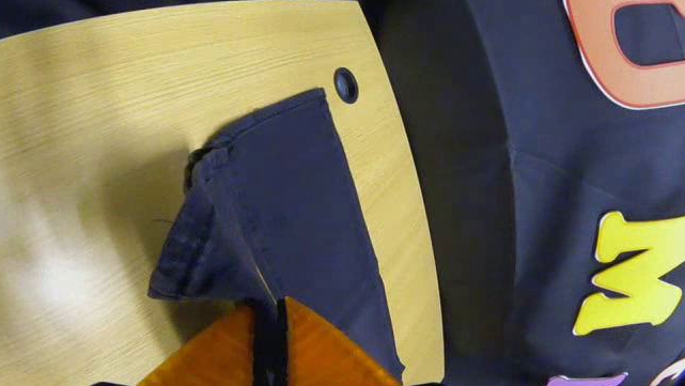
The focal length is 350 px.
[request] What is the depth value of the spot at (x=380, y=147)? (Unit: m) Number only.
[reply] 0.530
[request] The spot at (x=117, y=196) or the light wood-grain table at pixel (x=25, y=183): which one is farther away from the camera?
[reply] spot at (x=117, y=196)
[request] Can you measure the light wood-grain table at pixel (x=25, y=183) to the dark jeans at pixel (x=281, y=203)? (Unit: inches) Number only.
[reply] 9.6
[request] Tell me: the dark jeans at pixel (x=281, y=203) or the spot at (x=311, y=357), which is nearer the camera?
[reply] spot at (x=311, y=357)
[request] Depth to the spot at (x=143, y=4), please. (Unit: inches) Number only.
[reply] 20.8
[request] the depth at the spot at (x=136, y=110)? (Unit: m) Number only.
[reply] 0.229
